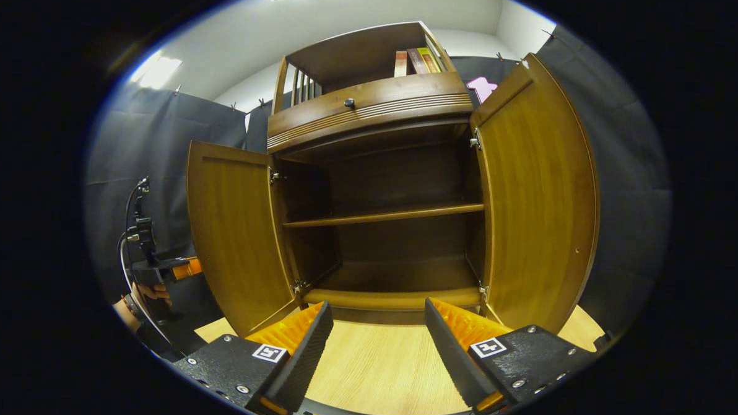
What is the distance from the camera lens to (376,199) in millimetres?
872

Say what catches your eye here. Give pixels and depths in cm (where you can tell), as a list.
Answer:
- light wood floor [374, 366]
- wooden shoe cabinet [368, 109]: 44.2 cm

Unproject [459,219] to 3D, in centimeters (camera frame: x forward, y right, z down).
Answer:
(78.6, 39.0, 5.8)

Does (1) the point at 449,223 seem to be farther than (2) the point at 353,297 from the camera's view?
Yes

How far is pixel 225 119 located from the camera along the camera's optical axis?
96.4 centimetres

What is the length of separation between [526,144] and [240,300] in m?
0.702

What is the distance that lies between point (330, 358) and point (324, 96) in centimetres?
84.2

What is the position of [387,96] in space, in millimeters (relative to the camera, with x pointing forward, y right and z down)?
(425, 47, -318)

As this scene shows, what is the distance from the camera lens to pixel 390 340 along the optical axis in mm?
453

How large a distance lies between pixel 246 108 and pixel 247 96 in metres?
0.232

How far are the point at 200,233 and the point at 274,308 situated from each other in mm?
341

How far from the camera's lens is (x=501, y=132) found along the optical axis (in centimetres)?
25.5

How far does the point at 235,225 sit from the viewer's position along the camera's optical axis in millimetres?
432

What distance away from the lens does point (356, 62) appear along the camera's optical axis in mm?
683

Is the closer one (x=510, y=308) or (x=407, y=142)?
(x=510, y=308)

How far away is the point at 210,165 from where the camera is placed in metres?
0.358

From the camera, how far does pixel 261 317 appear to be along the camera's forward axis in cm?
43.0

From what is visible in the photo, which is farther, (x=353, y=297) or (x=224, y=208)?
(x=353, y=297)
